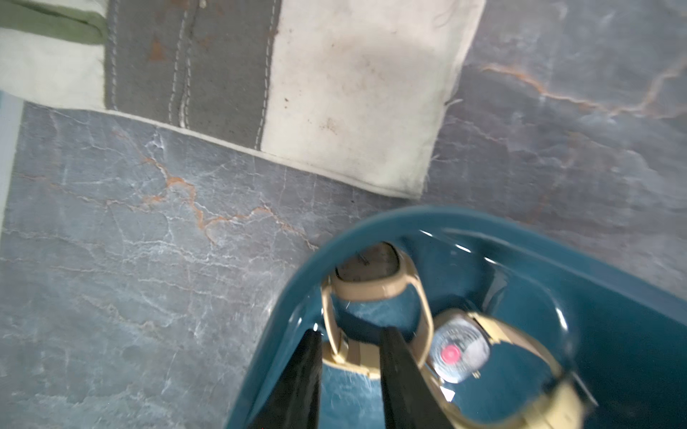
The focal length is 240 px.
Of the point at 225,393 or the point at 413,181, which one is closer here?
the point at 413,181

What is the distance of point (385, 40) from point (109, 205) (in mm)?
165

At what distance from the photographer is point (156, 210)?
0.130m

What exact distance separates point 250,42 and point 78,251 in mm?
146

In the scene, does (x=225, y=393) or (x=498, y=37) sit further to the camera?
(x=225, y=393)

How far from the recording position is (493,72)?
0.380 feet

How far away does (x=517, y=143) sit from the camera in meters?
0.121

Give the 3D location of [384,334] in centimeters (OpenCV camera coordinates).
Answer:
(1.4, 4.4, 8.9)

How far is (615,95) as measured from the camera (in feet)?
0.382

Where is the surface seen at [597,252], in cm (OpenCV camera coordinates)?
(13.4, 2.3, 12.8)

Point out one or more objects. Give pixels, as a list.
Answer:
- beige watch [371,292]
- storage box [371,223]

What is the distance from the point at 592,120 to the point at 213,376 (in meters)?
0.245

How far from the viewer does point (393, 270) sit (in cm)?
10.3

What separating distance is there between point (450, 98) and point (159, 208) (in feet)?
0.529

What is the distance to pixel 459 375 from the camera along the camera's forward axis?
12.8 centimetres

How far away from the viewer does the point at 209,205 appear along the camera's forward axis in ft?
0.423

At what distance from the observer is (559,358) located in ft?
0.435
